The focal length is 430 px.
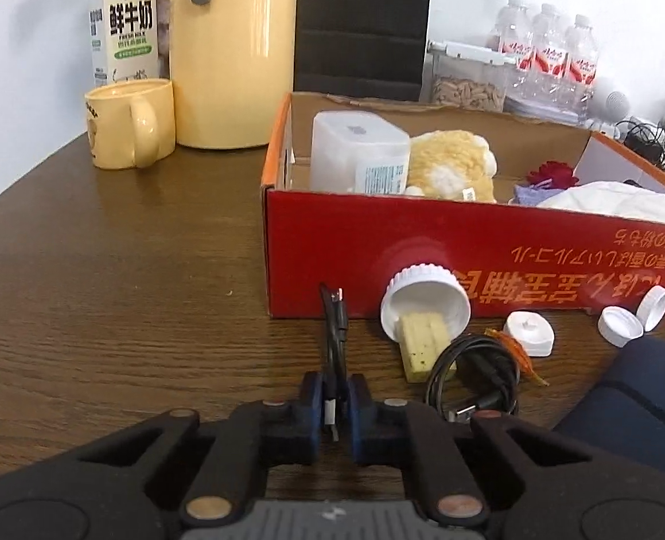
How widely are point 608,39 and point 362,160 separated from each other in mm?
701

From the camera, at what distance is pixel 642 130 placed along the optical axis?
1.954ft

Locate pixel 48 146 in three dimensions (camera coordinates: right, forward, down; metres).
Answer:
(-0.542, 0.664, -0.238)

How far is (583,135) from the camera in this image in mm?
389

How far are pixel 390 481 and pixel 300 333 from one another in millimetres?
89

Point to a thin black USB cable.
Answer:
[334, 336]

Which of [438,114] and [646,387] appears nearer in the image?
[646,387]

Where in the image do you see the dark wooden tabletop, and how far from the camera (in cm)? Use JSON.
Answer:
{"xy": [69, 262], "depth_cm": 24.9}

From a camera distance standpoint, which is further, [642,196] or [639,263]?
[642,196]

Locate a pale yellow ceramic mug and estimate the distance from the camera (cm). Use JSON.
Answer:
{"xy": [131, 131], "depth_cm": 36.0}

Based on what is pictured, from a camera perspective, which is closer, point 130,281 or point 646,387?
point 646,387

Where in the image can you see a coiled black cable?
(477, 374)

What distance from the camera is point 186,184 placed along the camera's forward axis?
357 millimetres

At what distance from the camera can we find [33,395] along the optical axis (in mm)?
159

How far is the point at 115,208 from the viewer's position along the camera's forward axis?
31.6cm

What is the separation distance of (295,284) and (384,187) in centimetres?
6.7

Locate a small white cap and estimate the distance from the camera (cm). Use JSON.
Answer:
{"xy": [529, 333], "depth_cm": 20.2}

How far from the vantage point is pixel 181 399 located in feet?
0.56

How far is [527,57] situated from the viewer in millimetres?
560

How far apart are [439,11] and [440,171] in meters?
0.51

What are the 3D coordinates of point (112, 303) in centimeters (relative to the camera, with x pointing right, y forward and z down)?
(-12.4, 21.9, 1.8)

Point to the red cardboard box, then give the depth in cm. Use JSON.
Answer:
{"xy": [500, 256], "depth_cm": 19.8}

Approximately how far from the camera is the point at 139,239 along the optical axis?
27.6 cm
